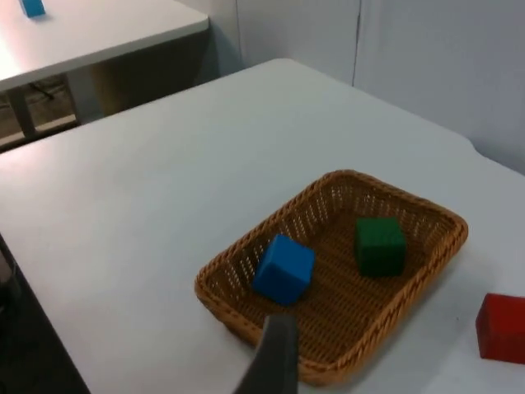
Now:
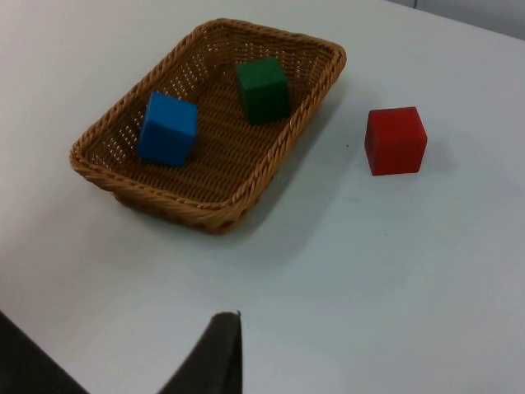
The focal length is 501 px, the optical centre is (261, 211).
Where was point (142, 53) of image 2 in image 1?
[269, 182]
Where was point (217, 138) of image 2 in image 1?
[326, 282]
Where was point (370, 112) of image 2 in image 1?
[487, 294]
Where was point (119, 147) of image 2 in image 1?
[236, 276]
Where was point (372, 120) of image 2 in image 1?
[488, 303]
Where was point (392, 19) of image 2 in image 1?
[516, 190]
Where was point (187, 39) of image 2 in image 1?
[315, 185]
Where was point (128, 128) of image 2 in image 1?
[248, 259]
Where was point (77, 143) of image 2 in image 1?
[204, 270]
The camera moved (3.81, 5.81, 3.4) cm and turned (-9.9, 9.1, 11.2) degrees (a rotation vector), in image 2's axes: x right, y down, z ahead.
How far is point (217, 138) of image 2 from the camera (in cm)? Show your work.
In image 1: (326, 282)
Lens distortion: small
Without the rotation = (326, 282) rotated by (9.9, -9.1, -11.2) degrees = (250, 189)
Shift in y = 189 − 138 = 51 px
Pixels from centre = 189 − 211 = -22 px
Depth = (focal length × move down − pixels from centre × move ahead) ÷ shift = (501 × 5.81 − (-22) × 3.4) ÷ 51 = (2910.81 − (-74.8)) ÷ 51 = 2985.61 ÷ 51 = 58.5 cm
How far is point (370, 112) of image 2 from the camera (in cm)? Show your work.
In image 1: (487, 294)
Lens distortion: small
Without the rotation = (487, 294) rotated by (9.9, -9.1, -11.2) degrees = (399, 170)
Shift in y = 170 − 112 = 58 px
Pixels from centre = 170 − 211 = -41 px
Depth = (focal length × move down − pixels from centre × move ahead) ÷ shift = (501 × 5.81 − (-41) × 3.4) ÷ 58 = (2910.81 − (-139.4)) ÷ 58 = 3050.21 ÷ 58 = 52.6 cm
